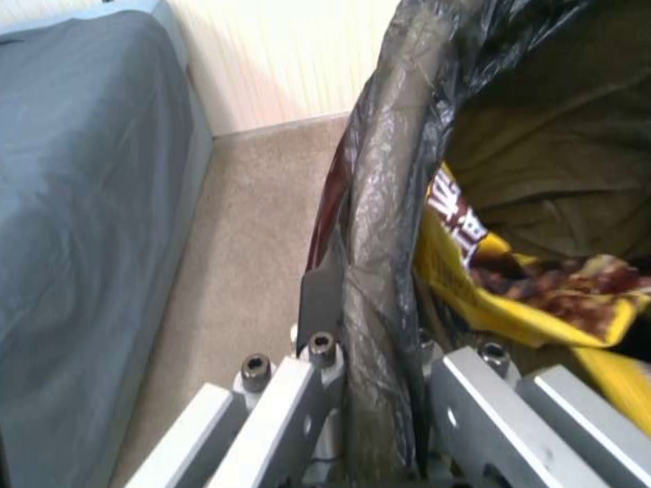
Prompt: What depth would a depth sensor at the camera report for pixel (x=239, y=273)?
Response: 26.2 in.

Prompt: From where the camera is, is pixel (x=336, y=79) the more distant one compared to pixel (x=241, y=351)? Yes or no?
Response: Yes.

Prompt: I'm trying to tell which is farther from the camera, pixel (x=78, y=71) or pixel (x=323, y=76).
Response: Pixel (x=323, y=76).

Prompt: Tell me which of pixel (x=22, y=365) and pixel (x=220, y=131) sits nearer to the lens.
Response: Pixel (x=22, y=365).

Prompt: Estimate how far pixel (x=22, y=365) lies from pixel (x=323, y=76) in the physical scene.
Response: 26.1 in.

